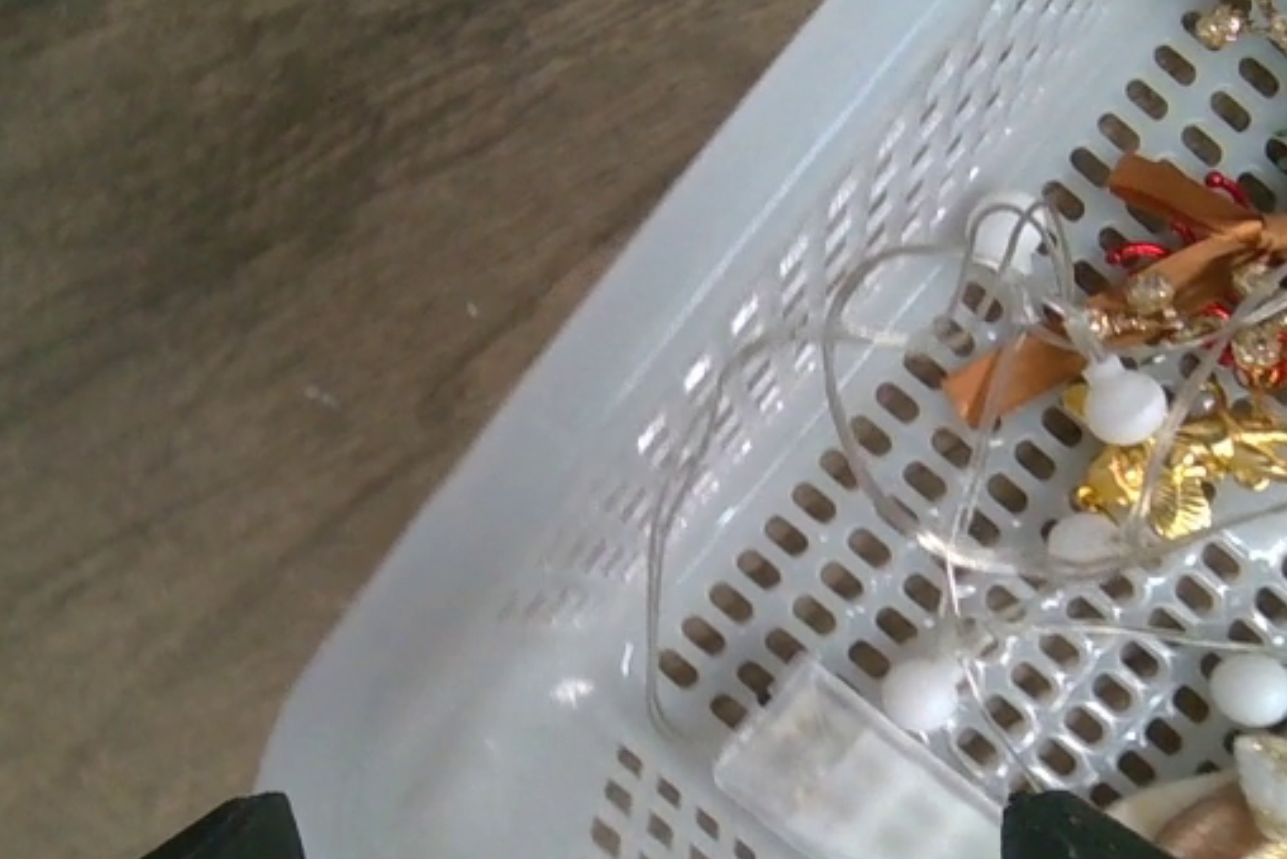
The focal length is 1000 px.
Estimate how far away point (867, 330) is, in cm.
20.9
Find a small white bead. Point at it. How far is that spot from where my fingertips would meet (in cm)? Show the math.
Where the fingertips would meet: at (650, 857), depth ≈ 9.5 cm
Small white bead: at (1255, 687), depth ≈ 21.3 cm
Forward = object depth - fingertip depth = 21.3 - 9.5 = 11.8 cm
Right of the fingertips ≈ 13.2 cm
Down from the fingertips ≈ 0.7 cm
Distance = √(forward² + right² + down²) = √(11.8² + 13.2² + 0.7²) = 17.7 cm
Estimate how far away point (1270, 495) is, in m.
0.218
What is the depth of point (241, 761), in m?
0.225
